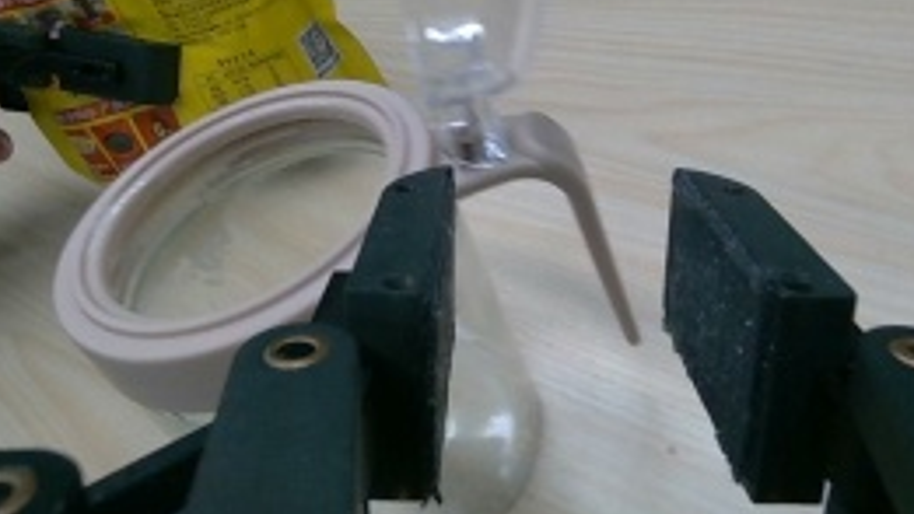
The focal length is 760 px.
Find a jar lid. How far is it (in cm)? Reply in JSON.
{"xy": [215, 236], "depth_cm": 18.5}
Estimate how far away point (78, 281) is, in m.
0.146
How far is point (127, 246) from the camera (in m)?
0.161
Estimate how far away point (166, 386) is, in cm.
13.1
